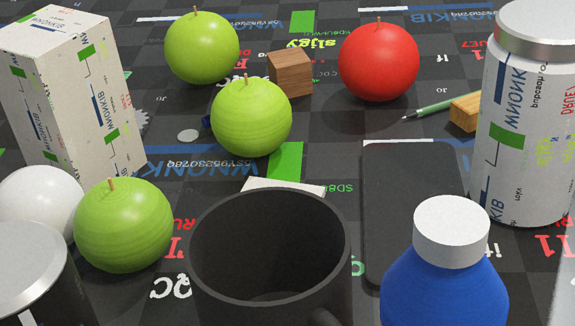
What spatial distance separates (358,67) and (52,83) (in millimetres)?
262

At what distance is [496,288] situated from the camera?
265 mm

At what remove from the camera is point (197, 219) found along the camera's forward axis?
351 millimetres

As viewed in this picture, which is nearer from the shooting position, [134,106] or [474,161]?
[474,161]

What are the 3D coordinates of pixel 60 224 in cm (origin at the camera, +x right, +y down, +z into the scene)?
(-15.9, 4.3, 43.9)

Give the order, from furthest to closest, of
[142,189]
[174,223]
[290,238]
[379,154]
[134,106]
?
[134,106] → [379,154] → [174,223] → [142,189] → [290,238]

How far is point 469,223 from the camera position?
25.1 cm

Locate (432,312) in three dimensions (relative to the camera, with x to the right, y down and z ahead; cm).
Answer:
(6.0, 6.2, 25.9)

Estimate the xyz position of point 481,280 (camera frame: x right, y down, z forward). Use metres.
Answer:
(0.080, 0.049, 0.258)

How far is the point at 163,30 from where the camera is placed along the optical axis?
2.531ft

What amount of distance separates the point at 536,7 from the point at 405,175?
0.161m

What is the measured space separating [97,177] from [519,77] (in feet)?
1.073

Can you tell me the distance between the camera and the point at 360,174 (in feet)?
1.702

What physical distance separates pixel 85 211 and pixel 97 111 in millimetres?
102

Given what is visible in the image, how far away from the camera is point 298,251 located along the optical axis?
0.394 metres

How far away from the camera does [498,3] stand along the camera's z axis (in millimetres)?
757

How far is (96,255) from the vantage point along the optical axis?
417mm

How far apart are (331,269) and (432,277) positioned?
0.431 ft

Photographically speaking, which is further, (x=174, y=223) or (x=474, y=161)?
(x=174, y=223)

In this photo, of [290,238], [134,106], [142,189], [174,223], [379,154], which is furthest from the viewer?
[134,106]

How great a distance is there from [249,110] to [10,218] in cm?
19.4

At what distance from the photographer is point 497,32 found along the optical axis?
0.392 m
